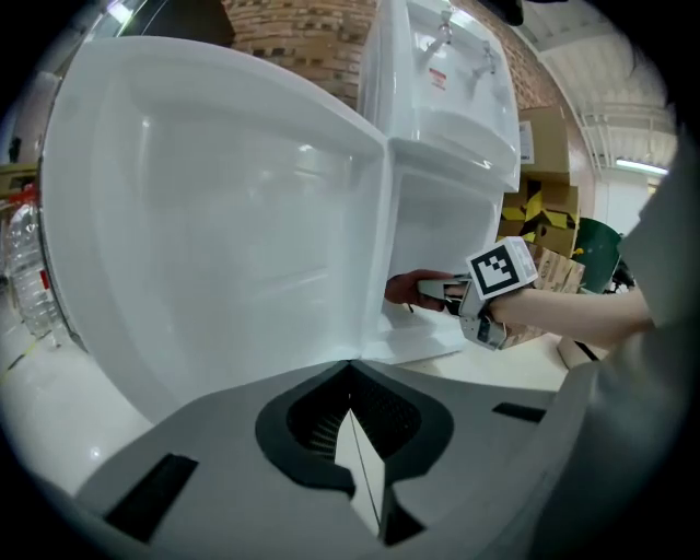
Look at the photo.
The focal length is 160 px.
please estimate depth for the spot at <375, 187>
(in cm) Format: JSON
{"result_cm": 19.2}
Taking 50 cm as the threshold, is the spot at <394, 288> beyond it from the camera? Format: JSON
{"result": false}
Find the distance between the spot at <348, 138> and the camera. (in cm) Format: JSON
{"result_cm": 14.0}
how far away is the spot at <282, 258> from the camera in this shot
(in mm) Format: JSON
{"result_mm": 156}
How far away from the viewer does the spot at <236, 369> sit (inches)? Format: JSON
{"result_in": 5.4}
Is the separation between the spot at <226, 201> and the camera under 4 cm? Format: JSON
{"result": false}
